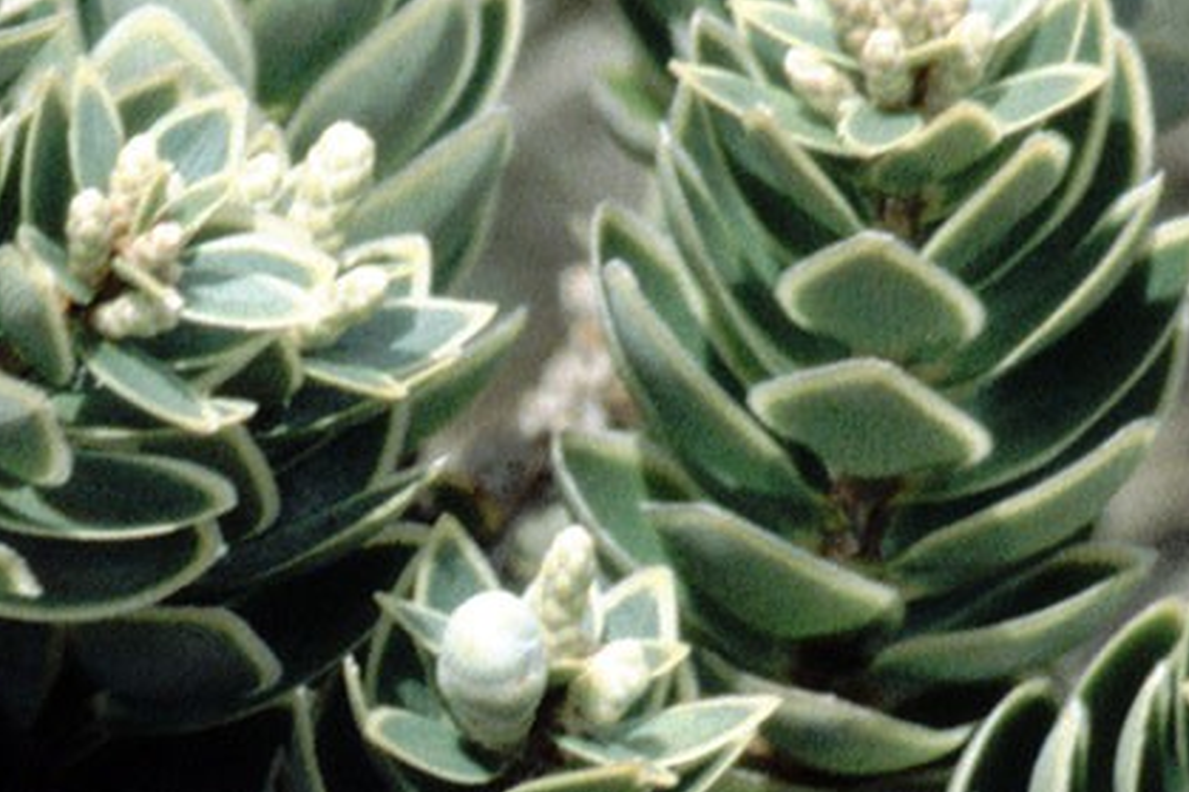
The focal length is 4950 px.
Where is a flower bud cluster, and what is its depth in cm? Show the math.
Position in the image: (540, 654)
Endpoints: (438, 696), (605, 625)
Size in pixels = √((605 - 438)² + (696 - 625)²) = 181 px
Actual size ≈ 1.0 cm
Distance from the camera = focal length · actual size / size in pixels = 4950 · 1.0 / 181 = 27.3 cm
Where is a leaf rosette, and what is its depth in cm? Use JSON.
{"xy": [15, 415], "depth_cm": 27.5}
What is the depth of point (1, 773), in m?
0.309
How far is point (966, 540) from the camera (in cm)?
31.0
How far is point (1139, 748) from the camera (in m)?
0.300
